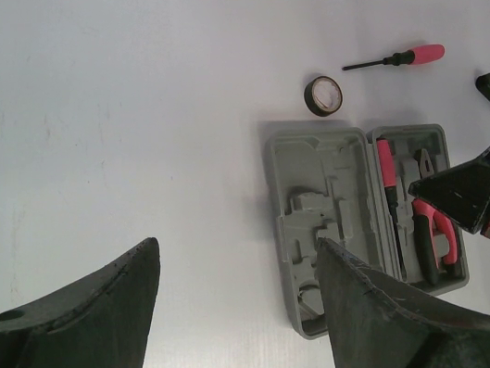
Operator: Quick one: is the case seen at column 323, row 171 leftward of the tool tip? True or false?
Robot: False.
Operator: Which one are the fingertips closer to: the small screwdriver seen at column 420, row 55 or the red-handled pliers seen at column 426, row 215?
Robot: The red-handled pliers.
Operator: In the direction the fingers point, how far is the case seen at column 323, row 171 ahead of the jaws? Roughly is fine. Spell it out.
Robot: Nineteen centimetres.
